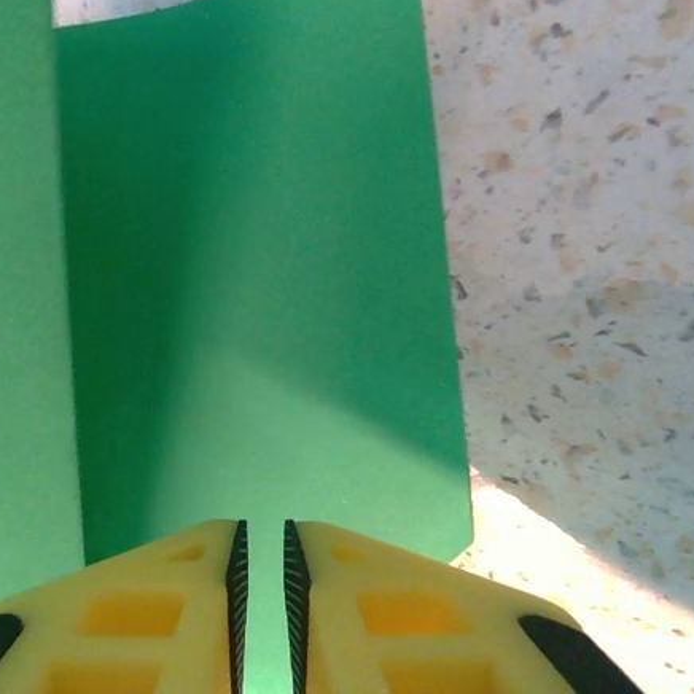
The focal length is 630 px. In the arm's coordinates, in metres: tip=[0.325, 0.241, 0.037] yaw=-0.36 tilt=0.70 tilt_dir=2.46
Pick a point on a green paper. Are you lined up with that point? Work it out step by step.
Green paper: pixel (263, 312)
Spot straight below the gripper: (347, 487)
Error right in the picture: about -0.019 m
Error up in the picture: about 0.029 m
Picture right, in the arm's axes = (cos(yaw), sin(yaw)) = (cos(-0.36), sin(-0.36)) = (0.936, -0.352)
Picture up, in the arm's axes = (-sin(yaw), cos(yaw)) = (0.352, 0.936)
Move = error right * picture right + error up * picture up = -0.019 * (0.936, -0.352) + 0.029 * (0.352, 0.936) = (-0.008, 0.034) m
New position = tip + move = (0.325, 0.241) + (-0.008, 0.034) = (0.317, 0.275) m
Distance to move = sqrt((-0.008)^2 + 0.034^2) = 0.035 m
Lined up (within 0.02 m)? 0.035 >= 0.02, so no
